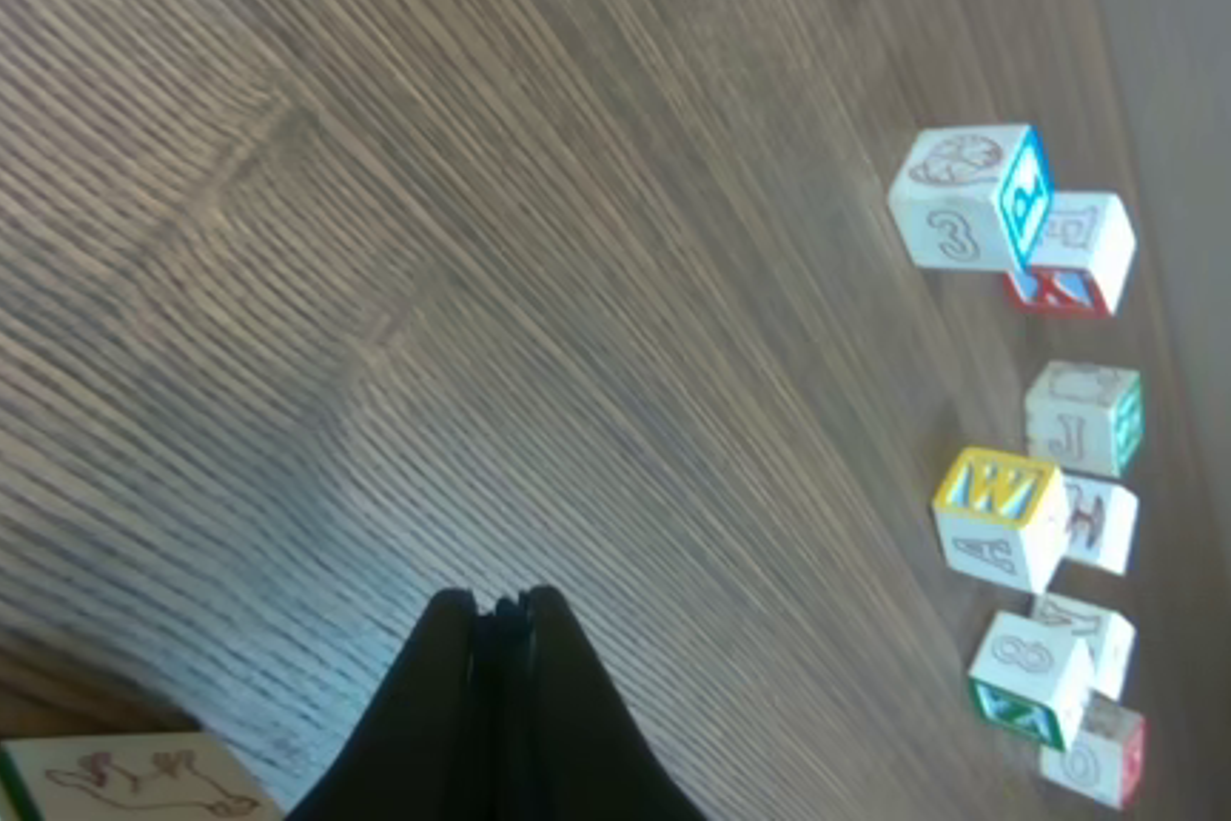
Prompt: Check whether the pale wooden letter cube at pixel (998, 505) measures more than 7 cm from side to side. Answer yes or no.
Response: no

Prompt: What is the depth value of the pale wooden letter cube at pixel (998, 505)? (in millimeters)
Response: 287

